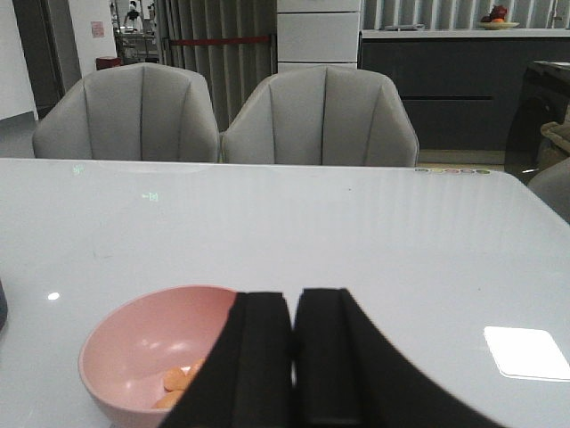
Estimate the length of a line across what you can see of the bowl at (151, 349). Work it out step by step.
Physical span: about 7.8 cm
Opposite edges: (109, 313), (188, 367)
Span in the image = sqrt((188 - 109)^2 + (367 - 313)^2) = 96 px
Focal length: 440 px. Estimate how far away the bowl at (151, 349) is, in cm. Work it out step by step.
Depth = focal length * physical span / span in the image = 440 * 7.8 / 96 = 35.8 cm
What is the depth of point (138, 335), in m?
0.36
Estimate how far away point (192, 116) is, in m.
1.13
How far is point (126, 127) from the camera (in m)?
1.21
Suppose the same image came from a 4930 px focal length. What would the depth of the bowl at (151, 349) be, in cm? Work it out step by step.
Depth = focal length * physical span / span in the image = 4930 * 7.8 / 96 = 400.6 cm
